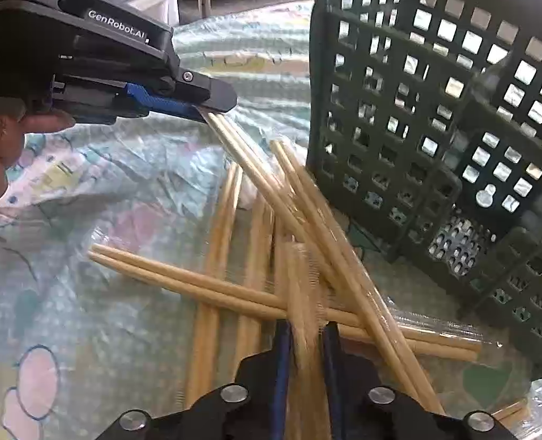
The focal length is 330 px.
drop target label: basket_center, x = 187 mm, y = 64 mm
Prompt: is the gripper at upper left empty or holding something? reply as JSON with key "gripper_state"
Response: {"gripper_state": "holding something"}

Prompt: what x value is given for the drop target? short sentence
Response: The drop target's x value is 187 mm.

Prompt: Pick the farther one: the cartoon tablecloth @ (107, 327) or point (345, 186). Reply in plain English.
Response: Point (345, 186), I'd say.

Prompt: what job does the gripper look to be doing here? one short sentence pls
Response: It seems to be picking up the scattered sticks, perhaps to put them in the basket.

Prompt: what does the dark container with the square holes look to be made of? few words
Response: Dark plastic, by the look

